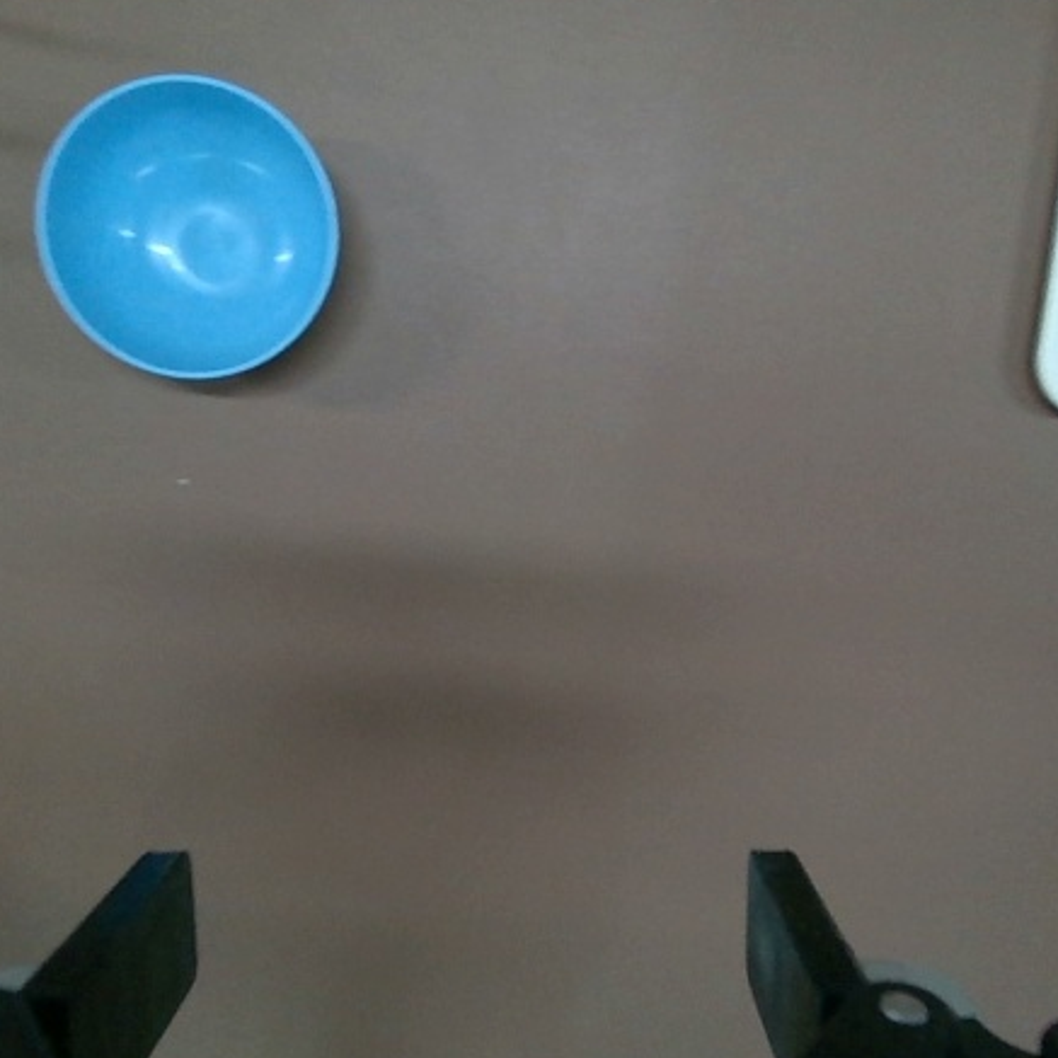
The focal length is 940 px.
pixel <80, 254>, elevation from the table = 3.5 centimetres
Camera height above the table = 49.9 centimetres
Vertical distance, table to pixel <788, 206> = 0.0 centimetres
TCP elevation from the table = 34.7 centimetres
